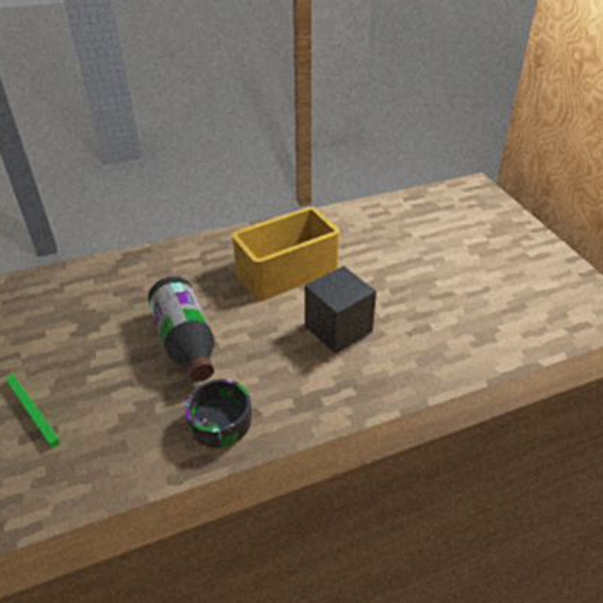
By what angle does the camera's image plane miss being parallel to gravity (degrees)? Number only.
43
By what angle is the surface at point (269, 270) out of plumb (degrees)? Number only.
0
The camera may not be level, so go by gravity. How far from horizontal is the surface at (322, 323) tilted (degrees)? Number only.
90
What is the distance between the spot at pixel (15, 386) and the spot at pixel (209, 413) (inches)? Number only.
9.6
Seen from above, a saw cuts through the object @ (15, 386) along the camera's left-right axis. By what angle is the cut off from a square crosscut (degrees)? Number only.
41
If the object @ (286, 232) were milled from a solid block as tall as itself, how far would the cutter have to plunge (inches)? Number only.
2.7
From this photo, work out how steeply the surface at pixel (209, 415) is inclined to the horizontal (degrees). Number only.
0
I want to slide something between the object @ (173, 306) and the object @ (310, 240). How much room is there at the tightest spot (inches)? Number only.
3.2
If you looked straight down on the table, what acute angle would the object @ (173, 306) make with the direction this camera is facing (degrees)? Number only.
23
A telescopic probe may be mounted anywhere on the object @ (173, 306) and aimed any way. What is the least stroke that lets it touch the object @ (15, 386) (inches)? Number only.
5.9
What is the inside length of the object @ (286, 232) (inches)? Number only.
5.1
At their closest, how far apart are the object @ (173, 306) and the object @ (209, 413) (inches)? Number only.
0.7
